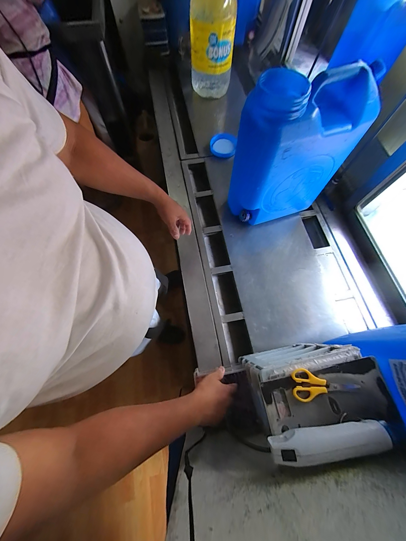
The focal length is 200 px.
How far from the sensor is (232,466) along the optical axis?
0.39 m

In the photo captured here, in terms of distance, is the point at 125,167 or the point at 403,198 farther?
the point at 403,198

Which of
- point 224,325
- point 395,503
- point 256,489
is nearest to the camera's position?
point 395,503

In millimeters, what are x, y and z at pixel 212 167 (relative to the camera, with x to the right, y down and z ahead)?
(44, -487, 940)

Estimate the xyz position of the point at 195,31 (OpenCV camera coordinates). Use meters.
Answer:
(-0.037, -1.106, 0.919)

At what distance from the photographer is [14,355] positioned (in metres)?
0.17

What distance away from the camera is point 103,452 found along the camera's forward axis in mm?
278

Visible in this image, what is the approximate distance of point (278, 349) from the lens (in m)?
0.64

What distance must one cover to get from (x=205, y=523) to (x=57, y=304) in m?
0.36

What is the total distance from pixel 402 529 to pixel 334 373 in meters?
0.20

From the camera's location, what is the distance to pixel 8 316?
0.553 feet

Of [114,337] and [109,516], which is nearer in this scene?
[114,337]

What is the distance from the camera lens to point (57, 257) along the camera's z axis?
0.22 m

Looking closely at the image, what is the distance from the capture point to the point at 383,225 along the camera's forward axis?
0.96 metres

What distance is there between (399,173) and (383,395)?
0.68m

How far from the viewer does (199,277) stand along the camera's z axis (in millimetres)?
734

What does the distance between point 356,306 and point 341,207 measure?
0.42 m

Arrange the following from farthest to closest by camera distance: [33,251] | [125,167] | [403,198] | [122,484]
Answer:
[122,484], [403,198], [125,167], [33,251]

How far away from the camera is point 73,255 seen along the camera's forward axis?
0.24 metres

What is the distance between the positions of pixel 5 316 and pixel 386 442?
0.54 m

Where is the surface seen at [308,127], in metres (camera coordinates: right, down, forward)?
(0.256, -0.345, 0.480)

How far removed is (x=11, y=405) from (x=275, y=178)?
668 mm

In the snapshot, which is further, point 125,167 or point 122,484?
point 122,484
